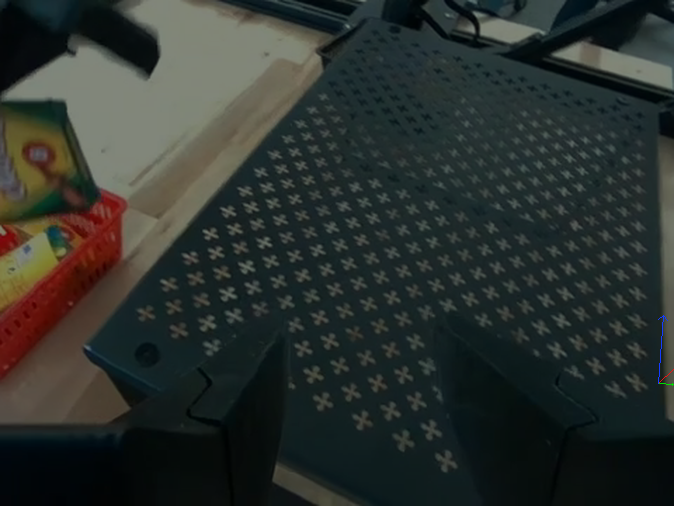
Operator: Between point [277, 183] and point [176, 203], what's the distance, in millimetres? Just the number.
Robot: 202
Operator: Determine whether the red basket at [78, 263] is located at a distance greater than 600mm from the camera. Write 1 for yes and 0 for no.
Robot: 0
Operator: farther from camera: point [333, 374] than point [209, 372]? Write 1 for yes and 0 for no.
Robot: 1
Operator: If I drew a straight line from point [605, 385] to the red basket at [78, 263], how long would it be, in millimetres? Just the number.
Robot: 320
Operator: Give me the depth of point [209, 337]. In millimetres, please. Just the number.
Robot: 180
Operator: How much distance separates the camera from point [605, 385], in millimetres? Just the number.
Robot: 184
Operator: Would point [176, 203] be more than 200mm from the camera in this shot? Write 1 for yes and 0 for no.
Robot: 1
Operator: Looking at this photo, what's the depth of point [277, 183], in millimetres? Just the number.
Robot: 238
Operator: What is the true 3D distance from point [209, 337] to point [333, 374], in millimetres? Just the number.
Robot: 51
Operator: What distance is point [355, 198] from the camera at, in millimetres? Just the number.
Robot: 237
